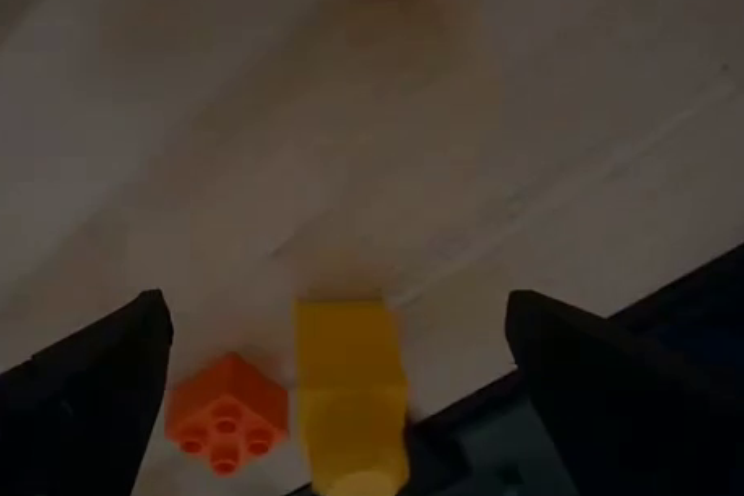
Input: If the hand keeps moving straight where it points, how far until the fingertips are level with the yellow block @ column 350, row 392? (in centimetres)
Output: 2.7 centimetres
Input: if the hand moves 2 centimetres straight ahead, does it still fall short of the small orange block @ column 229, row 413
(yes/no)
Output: Yes
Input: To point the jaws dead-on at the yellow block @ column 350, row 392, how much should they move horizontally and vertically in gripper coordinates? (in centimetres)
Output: Right 0.5 centimetres; down 4.2 centimetres
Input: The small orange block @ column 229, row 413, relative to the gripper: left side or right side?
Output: Left
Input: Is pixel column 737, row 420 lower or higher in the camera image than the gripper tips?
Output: Lower
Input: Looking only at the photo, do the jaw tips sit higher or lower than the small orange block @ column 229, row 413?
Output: Higher
